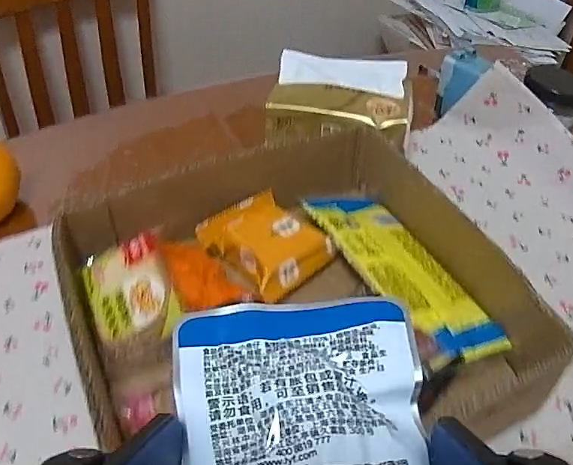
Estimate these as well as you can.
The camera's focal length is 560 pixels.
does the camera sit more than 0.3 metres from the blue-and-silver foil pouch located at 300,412 No.
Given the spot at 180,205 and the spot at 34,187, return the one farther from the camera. The spot at 34,187.
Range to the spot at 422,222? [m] Approx. 0.397 metres.
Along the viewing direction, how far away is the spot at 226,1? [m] Approx. 1.228 metres.
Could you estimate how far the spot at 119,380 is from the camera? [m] Approx. 0.324 metres.
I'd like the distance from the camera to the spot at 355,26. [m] Approx. 1.412 metres.
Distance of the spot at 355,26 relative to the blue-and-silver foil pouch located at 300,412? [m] Approx. 1.414 metres.
